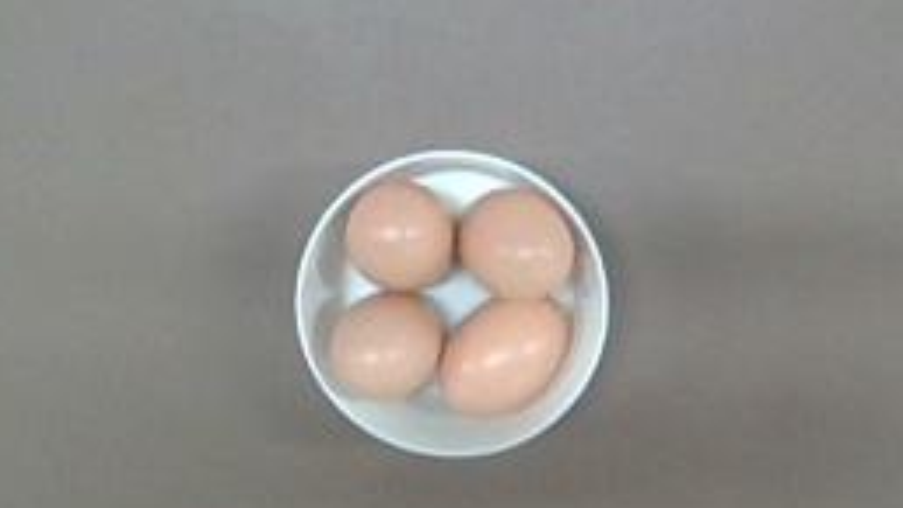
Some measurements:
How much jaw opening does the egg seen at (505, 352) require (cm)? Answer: 4.6 cm
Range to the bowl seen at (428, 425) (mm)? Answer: 529 mm
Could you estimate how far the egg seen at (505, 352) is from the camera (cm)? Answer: 50.1 cm
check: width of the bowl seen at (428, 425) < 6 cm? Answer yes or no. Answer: No
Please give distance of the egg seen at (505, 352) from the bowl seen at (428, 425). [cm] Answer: 5.2 cm
